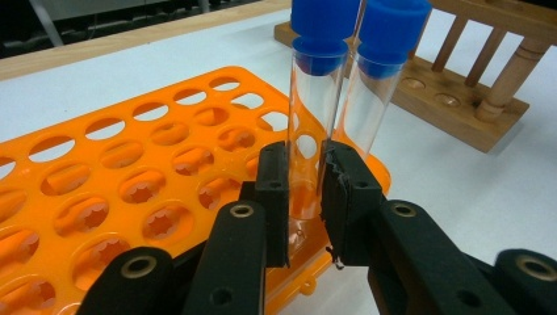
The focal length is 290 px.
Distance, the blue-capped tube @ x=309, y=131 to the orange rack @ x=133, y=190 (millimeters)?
About 79 mm.
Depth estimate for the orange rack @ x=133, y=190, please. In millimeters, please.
It's roughly 113 mm from the lens.
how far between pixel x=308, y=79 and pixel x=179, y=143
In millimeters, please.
Roughly 84 mm.
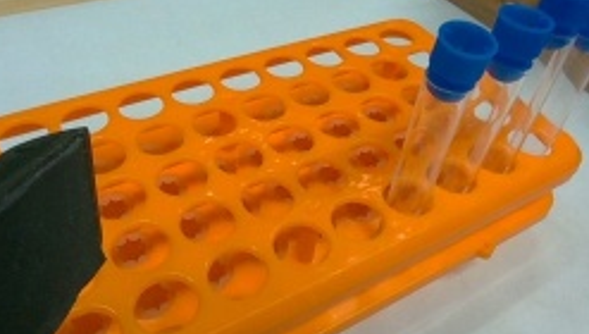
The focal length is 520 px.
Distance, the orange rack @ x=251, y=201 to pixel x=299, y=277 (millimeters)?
About 37 mm.
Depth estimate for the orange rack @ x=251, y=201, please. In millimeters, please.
It's roughly 185 mm from the lens.
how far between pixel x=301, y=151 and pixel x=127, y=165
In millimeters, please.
Roughly 67 mm.
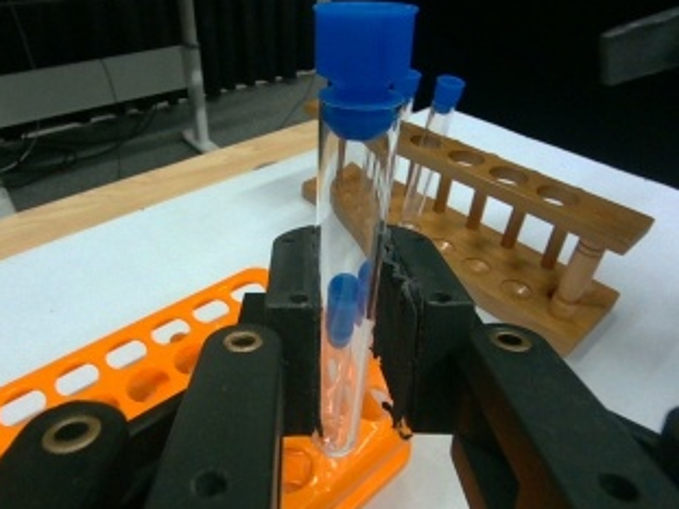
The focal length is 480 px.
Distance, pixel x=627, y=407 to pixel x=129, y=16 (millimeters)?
About 2110 mm.
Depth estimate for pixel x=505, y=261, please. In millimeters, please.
It's roughly 338 mm from the lens.
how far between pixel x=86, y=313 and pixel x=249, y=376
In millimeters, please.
Roughly 273 mm.
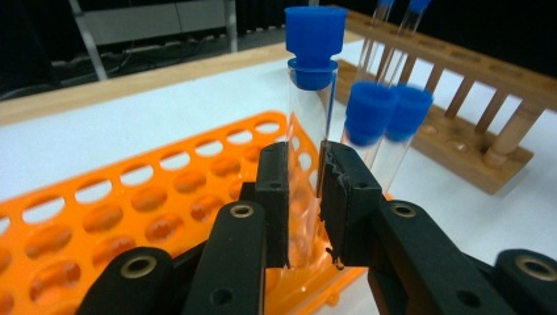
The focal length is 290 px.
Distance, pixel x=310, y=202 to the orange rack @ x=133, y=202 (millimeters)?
About 104 mm.
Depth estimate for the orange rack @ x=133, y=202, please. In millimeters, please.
It's roughly 147 mm from the lens.
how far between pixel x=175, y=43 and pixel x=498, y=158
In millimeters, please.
Roughly 2182 mm.
